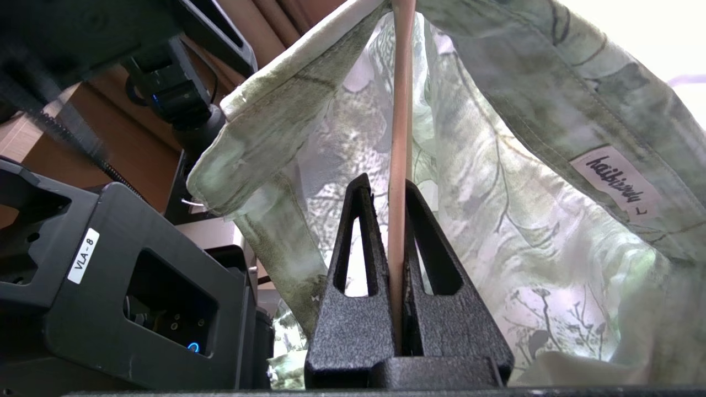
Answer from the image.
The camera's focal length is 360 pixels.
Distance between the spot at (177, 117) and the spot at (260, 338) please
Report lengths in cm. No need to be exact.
36
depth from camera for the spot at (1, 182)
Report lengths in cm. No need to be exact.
24
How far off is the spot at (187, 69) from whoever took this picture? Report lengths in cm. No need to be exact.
51
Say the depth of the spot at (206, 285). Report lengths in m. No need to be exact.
0.41
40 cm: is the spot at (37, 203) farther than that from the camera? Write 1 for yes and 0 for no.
0
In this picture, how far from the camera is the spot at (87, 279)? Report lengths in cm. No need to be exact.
25
